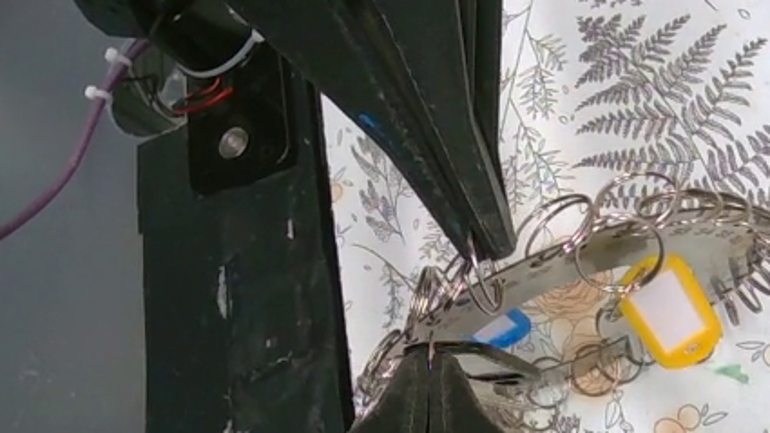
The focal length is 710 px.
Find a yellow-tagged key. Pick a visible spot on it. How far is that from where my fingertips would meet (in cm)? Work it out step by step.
Where the fingertips would meet: at (430, 371), depth ≈ 14.9 cm
Yellow-tagged key: at (667, 312), depth ≈ 20.0 cm
Forward = object depth − fingertip depth = 20.0 − 14.9 = 5.1 cm
Right of the fingertips ≈ 6.6 cm
Down from the fingertips ≈ -1.0 cm
Straight-line distance = √(forward² + right² + down²) = √(5.1² + 6.6² + (-1.0)²) = 8.4 cm
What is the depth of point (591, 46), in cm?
35.4
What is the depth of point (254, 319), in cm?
38.2
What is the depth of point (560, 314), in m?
0.320
